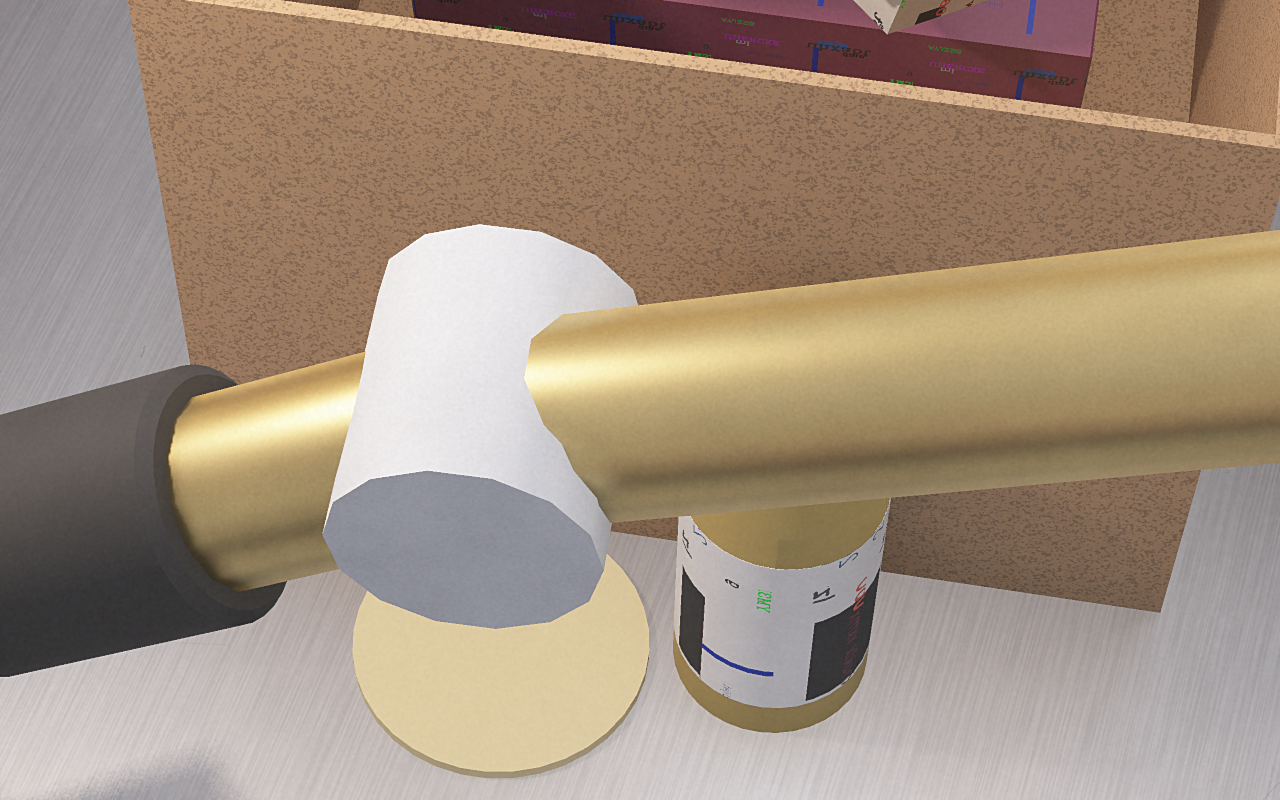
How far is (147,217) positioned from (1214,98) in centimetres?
35.2

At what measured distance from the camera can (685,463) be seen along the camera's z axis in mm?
645

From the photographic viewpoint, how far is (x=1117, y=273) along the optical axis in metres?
0.615

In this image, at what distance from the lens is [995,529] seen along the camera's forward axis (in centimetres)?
94.1

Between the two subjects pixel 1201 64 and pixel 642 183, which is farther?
pixel 1201 64

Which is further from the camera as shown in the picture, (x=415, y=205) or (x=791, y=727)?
(x=791, y=727)

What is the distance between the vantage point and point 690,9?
102.6cm

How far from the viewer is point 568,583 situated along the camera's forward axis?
669mm

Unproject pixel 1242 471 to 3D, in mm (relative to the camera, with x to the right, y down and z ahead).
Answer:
(191, 23, 994)

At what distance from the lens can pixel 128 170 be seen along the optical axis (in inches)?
41.67

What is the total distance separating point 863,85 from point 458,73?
0.346 ft

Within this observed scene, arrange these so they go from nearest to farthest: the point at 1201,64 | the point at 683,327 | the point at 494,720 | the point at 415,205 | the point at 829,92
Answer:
1. the point at 683,327
2. the point at 829,92
3. the point at 415,205
4. the point at 494,720
5. the point at 1201,64

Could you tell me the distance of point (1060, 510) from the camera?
0.927 metres

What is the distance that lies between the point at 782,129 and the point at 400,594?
0.629 ft

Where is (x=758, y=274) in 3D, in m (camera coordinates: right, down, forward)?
(0.033, -0.034, 0.860)

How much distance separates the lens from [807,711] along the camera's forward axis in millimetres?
929

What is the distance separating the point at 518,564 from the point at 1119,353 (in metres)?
0.139
